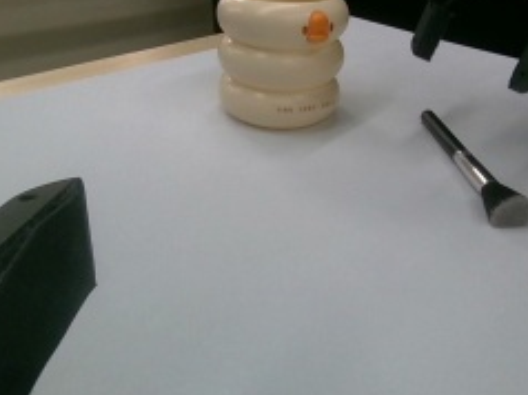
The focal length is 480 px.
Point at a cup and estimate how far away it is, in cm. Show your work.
Location: (280, 52)
Edge pixels: (218, 55), (342, 55)
Size in the image = 342 - 218 = 124 px
Physical size ≈ 9.6 cm
Distance = focal length · physical size / size in the image = 480 · 9.6 / 124 = 37.2 cm
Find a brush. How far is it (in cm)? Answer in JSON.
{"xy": [509, 209], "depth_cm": 28.3}
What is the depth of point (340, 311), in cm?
22.4
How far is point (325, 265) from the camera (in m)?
0.25
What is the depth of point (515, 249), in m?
0.27
